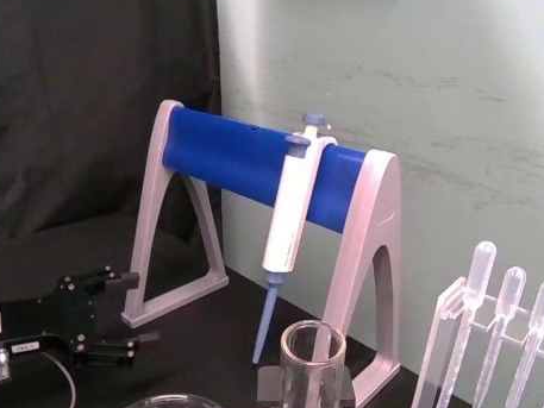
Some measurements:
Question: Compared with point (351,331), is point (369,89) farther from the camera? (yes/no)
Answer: No.

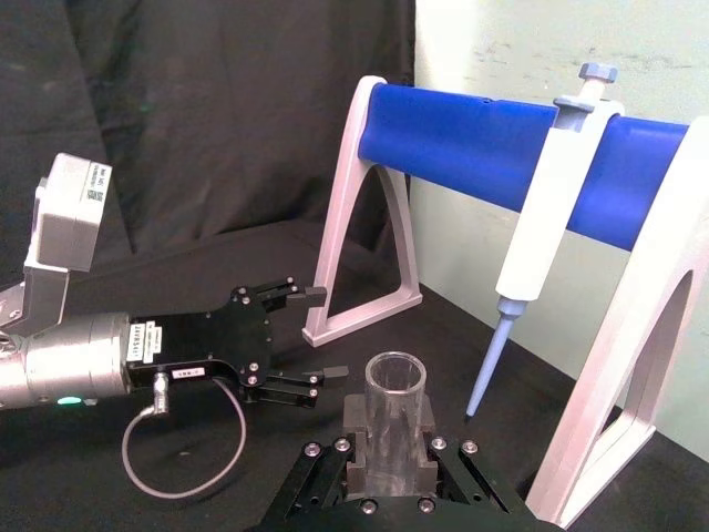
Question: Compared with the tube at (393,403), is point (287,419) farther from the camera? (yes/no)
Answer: Yes.

